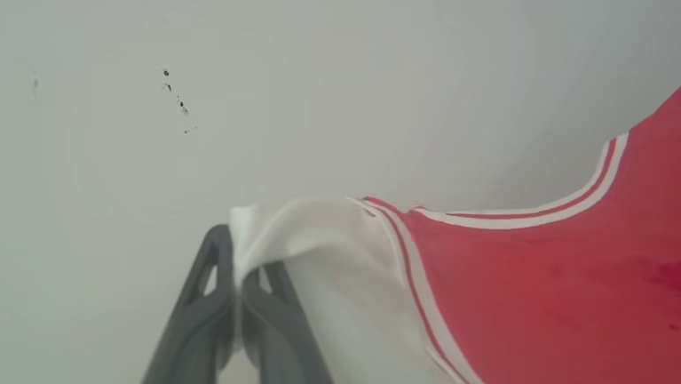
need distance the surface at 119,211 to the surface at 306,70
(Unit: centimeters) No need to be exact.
The Euclidean distance from the surface at 119,211 to the surface at 306,70 measures 18 cm.
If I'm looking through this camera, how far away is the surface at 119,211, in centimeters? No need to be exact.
Relative to the camera, the surface at 119,211 sits at a depth of 29 cm.
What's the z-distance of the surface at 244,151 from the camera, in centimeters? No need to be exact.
From the viewpoint of this photo, the surface at 244,151 is 33 cm away.
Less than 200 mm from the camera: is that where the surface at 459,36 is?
No.
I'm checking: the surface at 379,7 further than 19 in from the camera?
No.
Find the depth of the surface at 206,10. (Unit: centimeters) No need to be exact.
From the viewpoint of this photo, the surface at 206,10 is 33 cm away.
